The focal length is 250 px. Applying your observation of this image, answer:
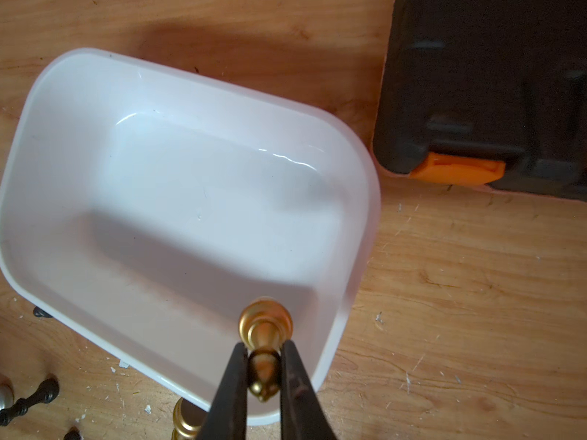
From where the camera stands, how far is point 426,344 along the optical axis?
186mm

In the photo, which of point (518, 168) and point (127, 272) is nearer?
point (518, 168)

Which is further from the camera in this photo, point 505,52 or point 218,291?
point 218,291

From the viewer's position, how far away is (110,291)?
7.31 inches

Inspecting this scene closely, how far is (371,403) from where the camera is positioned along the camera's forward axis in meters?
0.189

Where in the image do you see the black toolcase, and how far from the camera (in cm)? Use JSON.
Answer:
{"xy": [492, 76], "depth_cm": 13.1}

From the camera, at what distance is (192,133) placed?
0.204 meters

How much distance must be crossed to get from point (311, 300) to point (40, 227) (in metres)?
0.224

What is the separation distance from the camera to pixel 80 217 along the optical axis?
0.209 metres

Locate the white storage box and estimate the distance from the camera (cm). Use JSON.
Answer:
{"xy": [46, 229], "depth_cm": 18.2}

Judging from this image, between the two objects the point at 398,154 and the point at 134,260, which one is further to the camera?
the point at 134,260

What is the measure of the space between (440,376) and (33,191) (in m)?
0.326

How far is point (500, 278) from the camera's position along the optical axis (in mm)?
182

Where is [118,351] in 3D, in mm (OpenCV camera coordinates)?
(-108, 75, 141)

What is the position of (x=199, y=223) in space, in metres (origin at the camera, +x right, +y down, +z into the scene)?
(-0.081, 0.003, 0.203)

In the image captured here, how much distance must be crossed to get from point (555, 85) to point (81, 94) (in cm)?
29.0

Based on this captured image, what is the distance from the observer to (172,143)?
20.7 cm

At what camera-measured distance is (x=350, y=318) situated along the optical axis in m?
0.192

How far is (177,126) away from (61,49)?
0.173 metres
